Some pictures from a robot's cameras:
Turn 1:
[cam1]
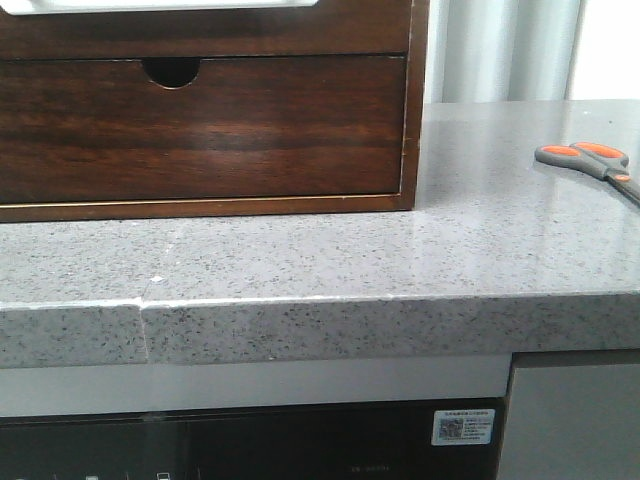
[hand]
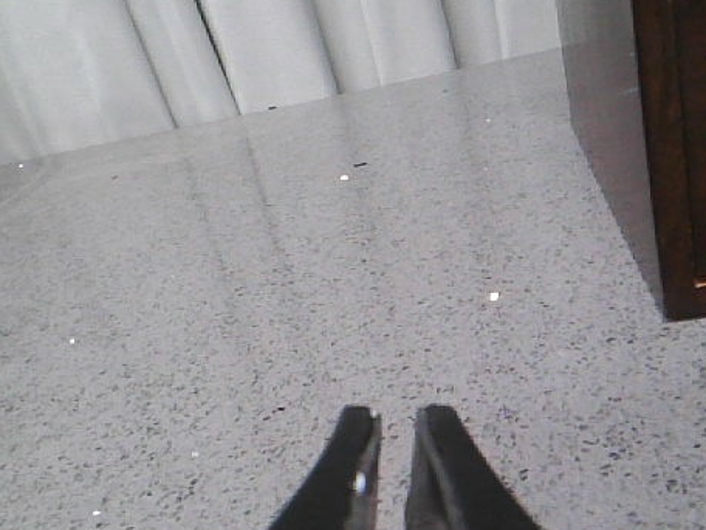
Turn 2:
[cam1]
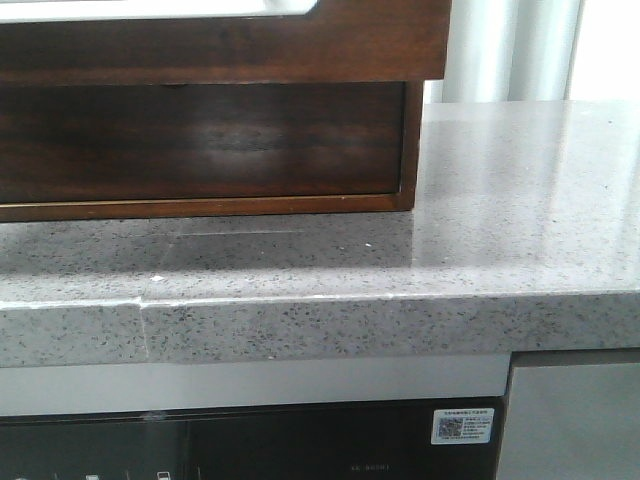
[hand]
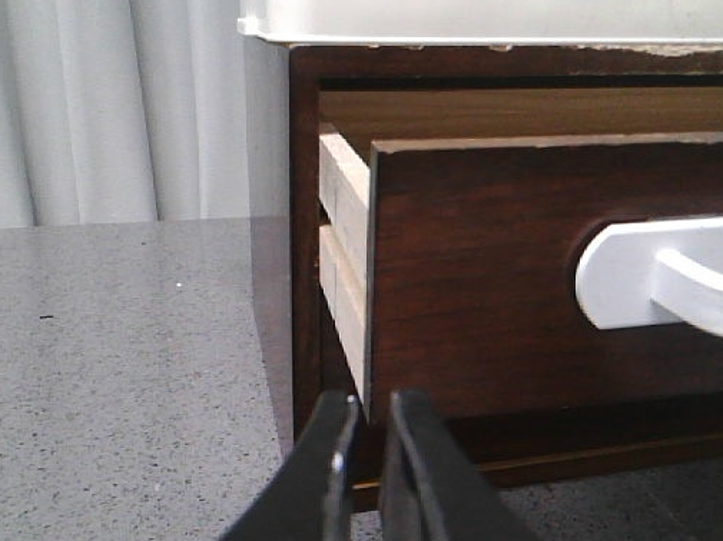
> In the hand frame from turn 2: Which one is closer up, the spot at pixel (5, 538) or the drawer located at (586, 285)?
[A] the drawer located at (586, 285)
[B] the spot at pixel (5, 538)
A
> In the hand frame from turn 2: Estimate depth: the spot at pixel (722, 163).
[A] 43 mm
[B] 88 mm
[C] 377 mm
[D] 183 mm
D
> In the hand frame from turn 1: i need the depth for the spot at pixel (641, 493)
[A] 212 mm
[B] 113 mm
A
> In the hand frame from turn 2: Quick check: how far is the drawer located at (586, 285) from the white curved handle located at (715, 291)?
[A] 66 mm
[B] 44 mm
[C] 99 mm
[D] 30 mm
D
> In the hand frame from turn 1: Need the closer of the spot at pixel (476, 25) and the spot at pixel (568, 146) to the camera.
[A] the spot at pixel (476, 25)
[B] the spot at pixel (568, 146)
B
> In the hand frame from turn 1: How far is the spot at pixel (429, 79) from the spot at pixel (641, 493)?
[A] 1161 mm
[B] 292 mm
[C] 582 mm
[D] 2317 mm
C
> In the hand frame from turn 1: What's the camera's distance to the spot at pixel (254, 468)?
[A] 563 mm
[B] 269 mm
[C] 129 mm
B
